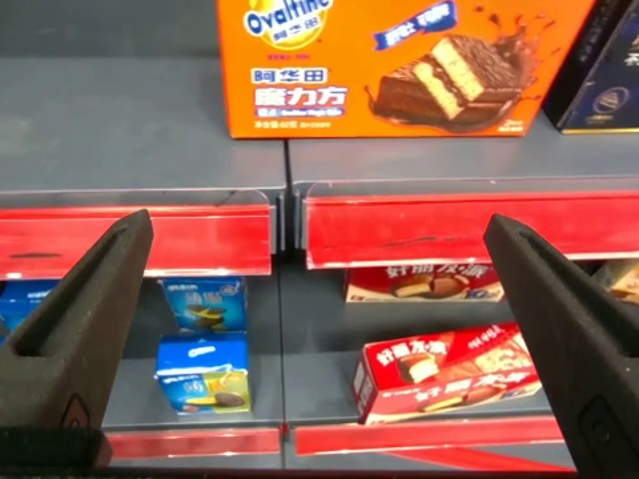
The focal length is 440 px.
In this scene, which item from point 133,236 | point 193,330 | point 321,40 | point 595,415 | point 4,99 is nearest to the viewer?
point 595,415

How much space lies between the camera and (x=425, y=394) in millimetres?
490

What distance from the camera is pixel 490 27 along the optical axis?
214 mm

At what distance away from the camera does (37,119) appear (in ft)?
0.851

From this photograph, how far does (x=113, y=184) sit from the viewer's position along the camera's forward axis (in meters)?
0.230

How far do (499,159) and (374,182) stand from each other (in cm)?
7.7

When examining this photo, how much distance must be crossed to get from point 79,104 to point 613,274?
2.238 feet

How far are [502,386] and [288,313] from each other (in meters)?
0.284

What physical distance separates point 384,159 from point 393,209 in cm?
3.4

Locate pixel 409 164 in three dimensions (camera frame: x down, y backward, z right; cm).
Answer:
(-4.2, -24.9, 5.0)

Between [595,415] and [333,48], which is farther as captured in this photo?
[333,48]

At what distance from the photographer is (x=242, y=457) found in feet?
1.737

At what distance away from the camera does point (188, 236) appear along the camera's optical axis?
0.235 metres

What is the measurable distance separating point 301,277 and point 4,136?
0.452m

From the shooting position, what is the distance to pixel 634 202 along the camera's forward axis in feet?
0.805

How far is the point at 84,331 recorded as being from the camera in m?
0.078

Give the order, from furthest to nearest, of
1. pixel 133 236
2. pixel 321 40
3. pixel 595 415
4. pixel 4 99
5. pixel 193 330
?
pixel 193 330
pixel 4 99
pixel 321 40
pixel 133 236
pixel 595 415

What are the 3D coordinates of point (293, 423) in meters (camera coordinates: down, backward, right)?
(0.228, -0.536, -0.033)

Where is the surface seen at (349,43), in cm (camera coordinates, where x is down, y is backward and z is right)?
(-9.7, -21.5, 1.5)

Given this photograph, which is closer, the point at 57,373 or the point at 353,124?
the point at 57,373

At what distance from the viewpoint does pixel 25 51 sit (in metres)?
0.305

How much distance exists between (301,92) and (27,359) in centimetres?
19.5

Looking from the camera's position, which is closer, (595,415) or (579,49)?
(595,415)
